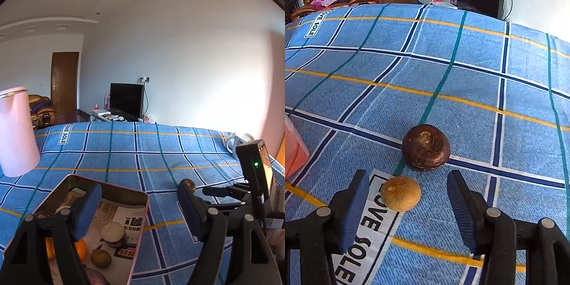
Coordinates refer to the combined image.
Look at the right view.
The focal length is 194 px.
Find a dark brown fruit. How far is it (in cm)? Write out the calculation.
Pixel: (425, 147)
Opposite edges: (402, 155), (448, 140)
Span in pixels = √((448 - 402)² + (155 - 140)²) = 48 px
True span ≈ 3.7 cm
Depth = focal length × true span / span in pixels = 194 × 3.7 / 48 = 15.0 cm
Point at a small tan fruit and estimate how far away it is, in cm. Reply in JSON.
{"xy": [401, 193], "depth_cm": 12.1}
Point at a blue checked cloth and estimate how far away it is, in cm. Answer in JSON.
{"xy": [467, 72], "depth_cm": 25.4}
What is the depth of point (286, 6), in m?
2.709
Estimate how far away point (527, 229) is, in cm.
6.3
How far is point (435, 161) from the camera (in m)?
0.142
